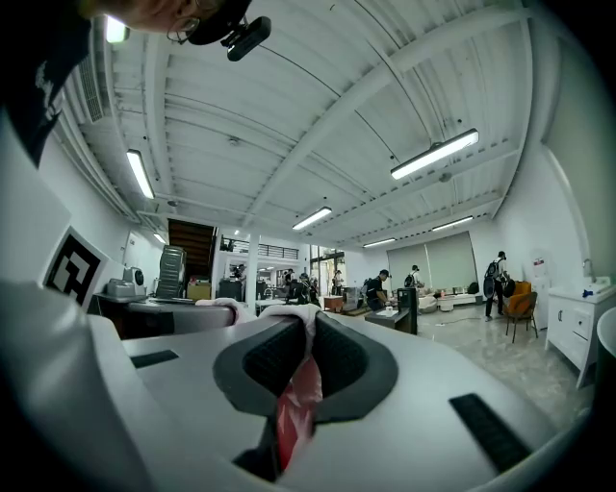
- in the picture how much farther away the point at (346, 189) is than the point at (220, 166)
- 2.2 feet
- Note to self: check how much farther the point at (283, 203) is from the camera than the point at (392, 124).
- 5.9 feet
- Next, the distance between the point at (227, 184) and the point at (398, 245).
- 17.7 feet
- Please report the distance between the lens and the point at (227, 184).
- 7.7 feet
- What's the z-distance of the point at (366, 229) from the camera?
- 14.8 feet
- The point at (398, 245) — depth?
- 15.6 feet
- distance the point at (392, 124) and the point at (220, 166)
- 7.9 feet
